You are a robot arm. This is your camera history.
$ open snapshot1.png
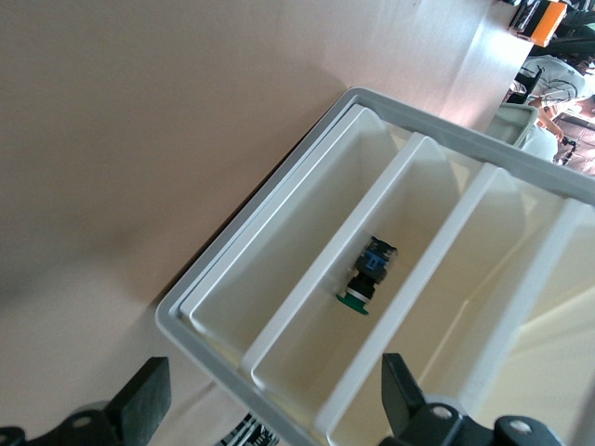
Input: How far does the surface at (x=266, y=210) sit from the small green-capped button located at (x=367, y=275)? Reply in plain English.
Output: distance from the small green-capped button located at (x=367, y=275) to the surface at (x=266, y=210) is roughly 0.128 metres
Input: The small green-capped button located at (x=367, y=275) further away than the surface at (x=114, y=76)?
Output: Yes
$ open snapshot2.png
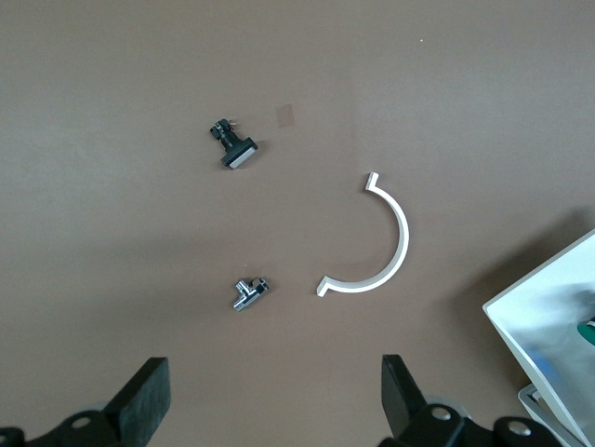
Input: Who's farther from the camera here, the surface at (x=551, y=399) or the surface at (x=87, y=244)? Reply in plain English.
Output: Looking at the surface at (x=551, y=399) and the surface at (x=87, y=244), the one further back is the surface at (x=87, y=244).
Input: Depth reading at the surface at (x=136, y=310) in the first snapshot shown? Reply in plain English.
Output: As far as I can tell, the surface at (x=136, y=310) in the first snapshot shown is 0.268 metres from the camera.
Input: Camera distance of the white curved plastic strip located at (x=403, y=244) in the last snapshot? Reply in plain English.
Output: The white curved plastic strip located at (x=403, y=244) in the last snapshot appears at a camera distance of 0.516 metres.
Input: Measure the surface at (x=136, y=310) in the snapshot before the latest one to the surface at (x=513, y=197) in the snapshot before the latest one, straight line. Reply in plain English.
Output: Taking depth into account, the surface at (x=136, y=310) in the snapshot before the latest one and the surface at (x=513, y=197) in the snapshot before the latest one are 0.327 metres apart.
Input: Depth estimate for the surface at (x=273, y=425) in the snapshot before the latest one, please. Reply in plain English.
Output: Seen from the camera, the surface at (x=273, y=425) in the snapshot before the latest one lies at a depth of 0.233 metres.
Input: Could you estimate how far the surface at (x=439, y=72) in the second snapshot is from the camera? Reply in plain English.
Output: The distance from the camera to the surface at (x=439, y=72) in the second snapshot comes out to 0.498 metres.
